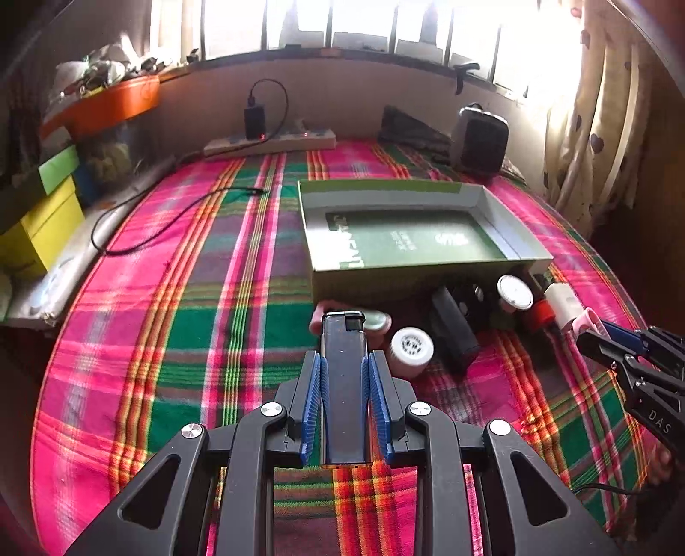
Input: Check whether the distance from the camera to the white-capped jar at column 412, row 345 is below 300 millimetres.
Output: Yep.
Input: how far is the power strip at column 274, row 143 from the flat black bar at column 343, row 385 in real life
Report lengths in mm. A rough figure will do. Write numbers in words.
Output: Four hundred sixty-three millimetres.
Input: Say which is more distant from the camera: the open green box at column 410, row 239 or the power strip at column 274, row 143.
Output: The power strip.
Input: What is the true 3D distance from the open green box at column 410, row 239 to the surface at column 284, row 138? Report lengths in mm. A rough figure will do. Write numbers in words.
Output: Three hundred forty millimetres.
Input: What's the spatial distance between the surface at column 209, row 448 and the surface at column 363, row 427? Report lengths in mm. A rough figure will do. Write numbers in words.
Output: Sixty-three millimetres.
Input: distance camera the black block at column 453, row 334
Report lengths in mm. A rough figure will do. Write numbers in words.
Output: One hundred fifty-two millimetres.
